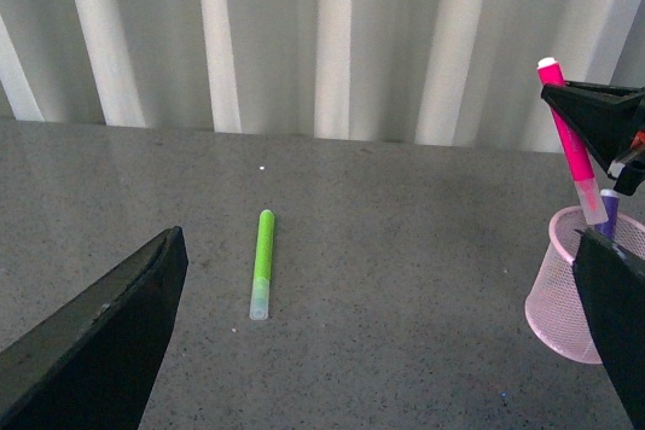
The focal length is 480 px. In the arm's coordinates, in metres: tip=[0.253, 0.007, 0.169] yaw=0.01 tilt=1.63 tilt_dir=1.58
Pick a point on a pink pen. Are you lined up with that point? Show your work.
Pink pen: at (551, 74)
Where the gripper would land if lowered straight down: below the image
Error right in the image: about 0.139 m
Error up in the image: about 0.225 m
Image right, in the arm's axes = (cos(yaw), sin(yaw)) = (cos(0.01), sin(0.01)) = (1.000, 0.010)
Image up, in the arm's axes = (-sin(yaw), cos(yaw)) = (-0.010, 1.000)
Move = error right * image right + error up * image up = 0.139 * (1.000, 0.010) + 0.225 * (-0.010, 1.000) = (0.137, 0.226) m
Target = tip + move = (0.253, 0.007) + (0.137, 0.226) = (0.390, 0.233) m
Length of the move = sqrt(0.137^2 + 0.226^2) = 0.264 m
Lined up (within 0.02 m)? 0.264 >= 0.02, so no
